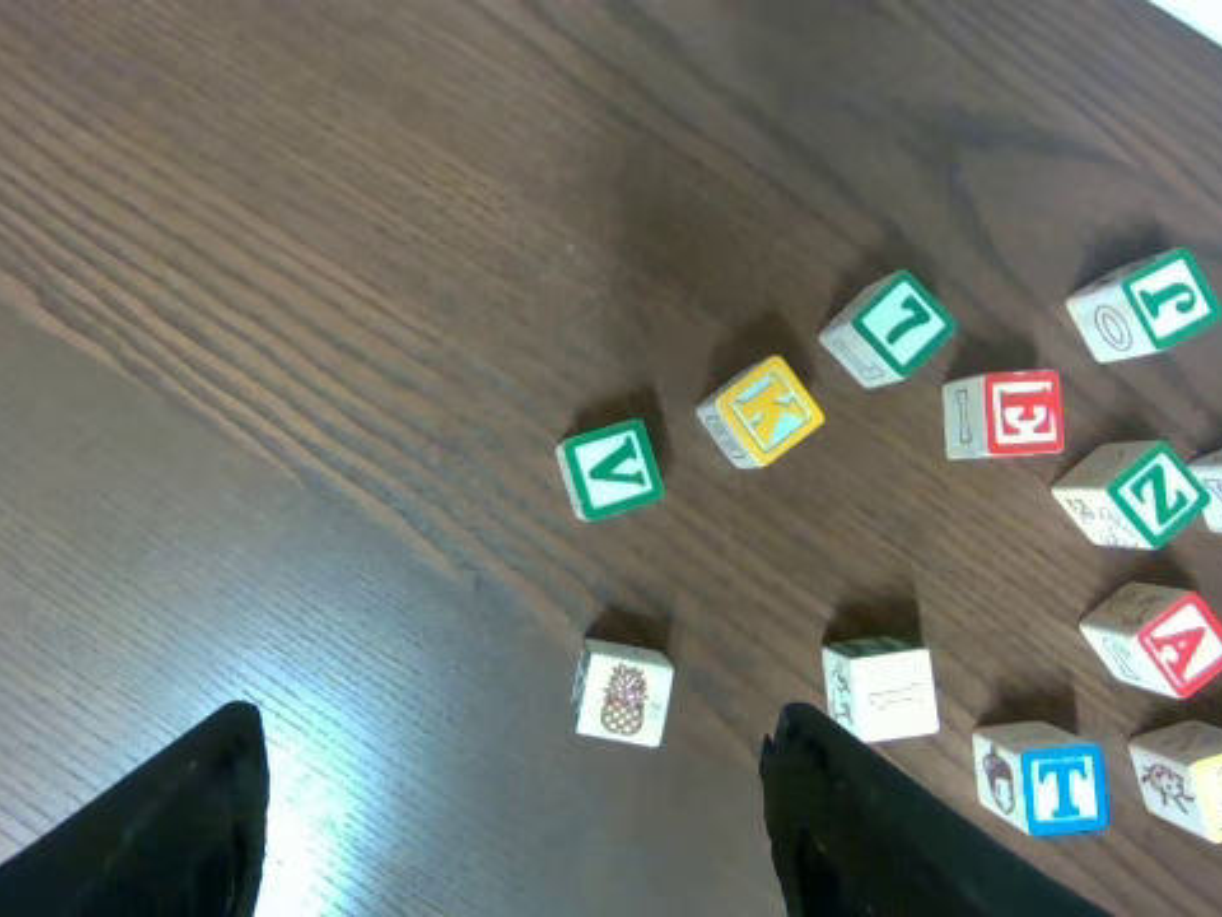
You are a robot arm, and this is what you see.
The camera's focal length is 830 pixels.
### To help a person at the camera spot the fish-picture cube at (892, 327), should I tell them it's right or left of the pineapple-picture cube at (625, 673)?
right

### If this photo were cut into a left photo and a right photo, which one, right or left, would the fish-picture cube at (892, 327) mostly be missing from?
left

